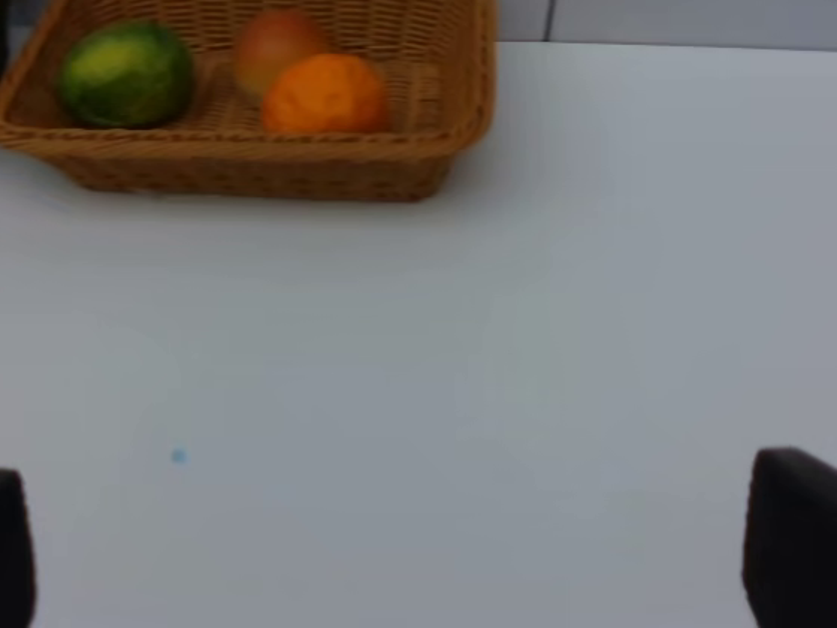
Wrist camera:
Operator: If you put the orange-tan basket near (420, 18) next to the orange near (331, 93) on a table, which would be longer?
Robot: the orange-tan basket
Operator: What 3D move in camera directions (left/right, up/down, forward/back) takes the orange near (331, 93) to the position of the orange-tan basket near (420, 18)?
Robot: 5.8 cm to the right, 7.2 cm up, 10.9 cm forward
Operator: To get the green fruit near (127, 74) over to the orange near (331, 93), would it have to go right or left in the image?
Robot: right
